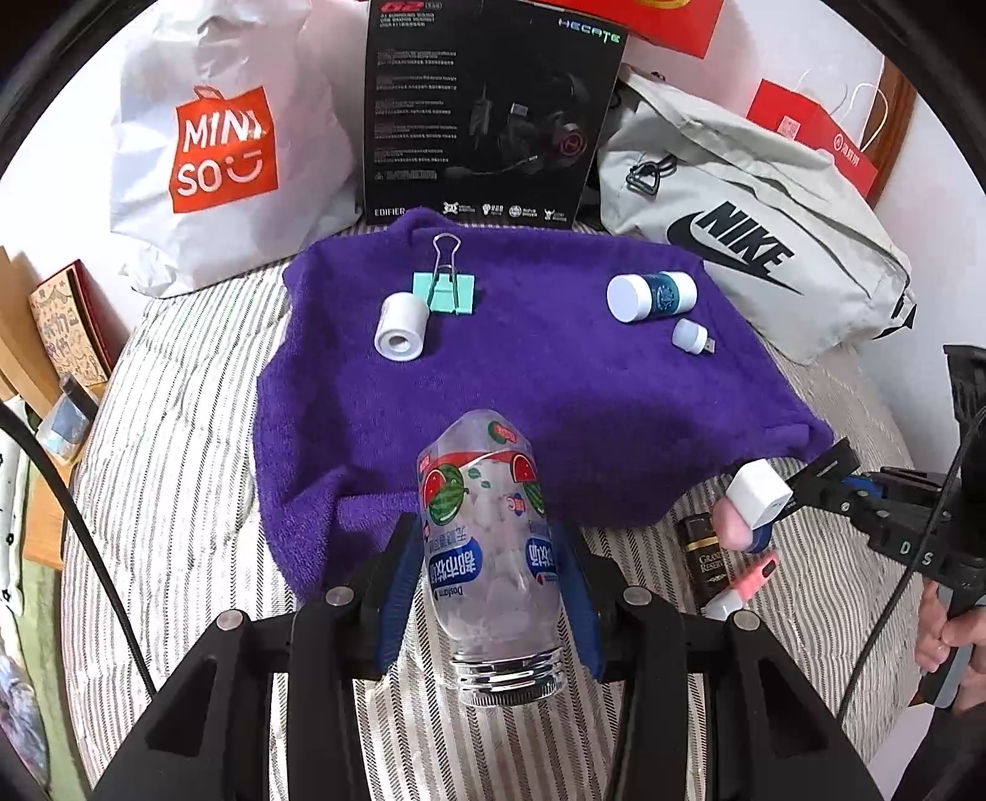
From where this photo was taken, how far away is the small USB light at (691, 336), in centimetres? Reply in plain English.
The distance from the camera to the small USB light at (691, 336) is 25.0 centimetres.
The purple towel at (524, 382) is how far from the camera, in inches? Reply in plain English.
The range from the camera to the purple towel at (524, 382) is 8.9 inches.
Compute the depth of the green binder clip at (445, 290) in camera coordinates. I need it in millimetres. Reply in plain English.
The green binder clip at (445, 290) appears at a camera distance of 242 millimetres.
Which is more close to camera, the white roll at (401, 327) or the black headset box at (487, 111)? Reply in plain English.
The white roll at (401, 327) and the black headset box at (487, 111) differ in depth, and the closer of them is the white roll.
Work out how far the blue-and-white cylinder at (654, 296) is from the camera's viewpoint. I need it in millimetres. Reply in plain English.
Along the camera's viewing axis, the blue-and-white cylinder at (654, 296) is 249 millimetres out.
